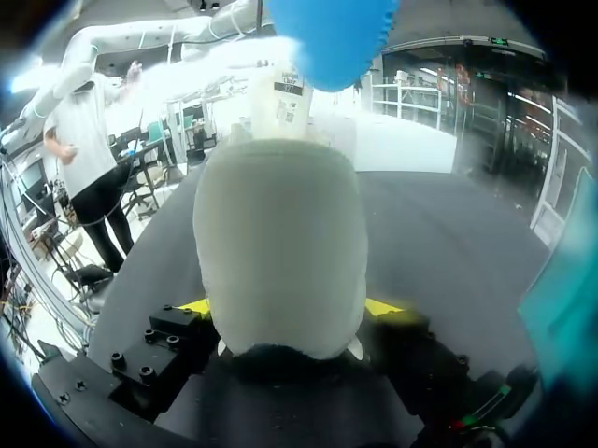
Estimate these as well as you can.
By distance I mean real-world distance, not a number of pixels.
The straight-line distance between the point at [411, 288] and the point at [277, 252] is 137 mm.
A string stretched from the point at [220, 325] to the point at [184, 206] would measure 271 mm.
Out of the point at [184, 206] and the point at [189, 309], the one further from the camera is the point at [184, 206].
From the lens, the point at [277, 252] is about 61 mm away.
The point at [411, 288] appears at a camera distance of 138 mm.
